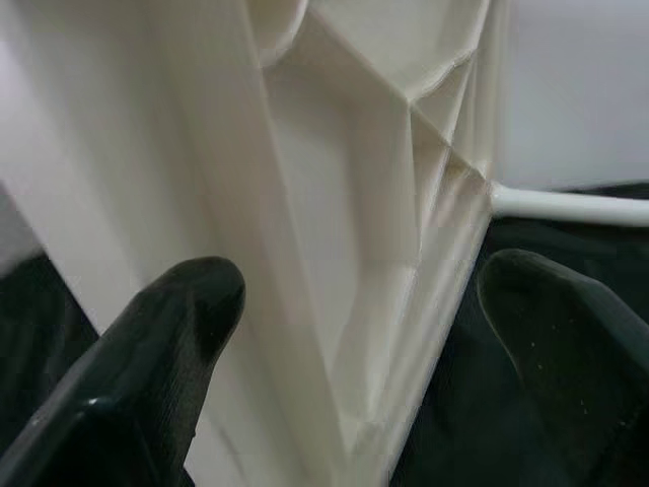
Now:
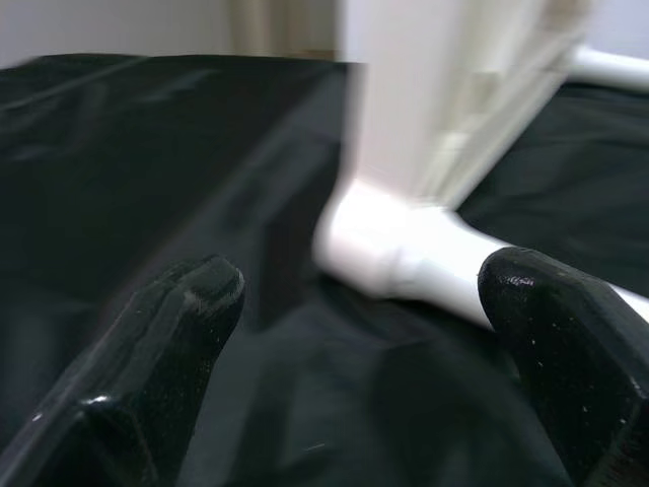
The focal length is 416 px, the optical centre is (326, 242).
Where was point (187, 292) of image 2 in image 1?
on the gripper
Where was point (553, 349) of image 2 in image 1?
on the gripper
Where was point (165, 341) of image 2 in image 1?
on the gripper
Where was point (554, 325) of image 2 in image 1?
on the gripper
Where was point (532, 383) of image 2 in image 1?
on the gripper
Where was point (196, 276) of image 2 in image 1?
on the gripper
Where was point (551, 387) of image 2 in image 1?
on the gripper
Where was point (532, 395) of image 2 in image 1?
on the gripper
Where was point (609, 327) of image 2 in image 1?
on the gripper
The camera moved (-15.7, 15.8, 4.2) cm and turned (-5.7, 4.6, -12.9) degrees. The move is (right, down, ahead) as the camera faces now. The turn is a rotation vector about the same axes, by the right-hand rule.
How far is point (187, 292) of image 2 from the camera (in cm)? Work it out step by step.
Match in image 1: it moves with the camera, so can't triangulate
Estimated depth ≈ 7.4 cm
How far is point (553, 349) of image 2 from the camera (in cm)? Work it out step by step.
Match in image 1: it moves with the camera, so can't triangulate
Estimated depth ≈ 7.4 cm
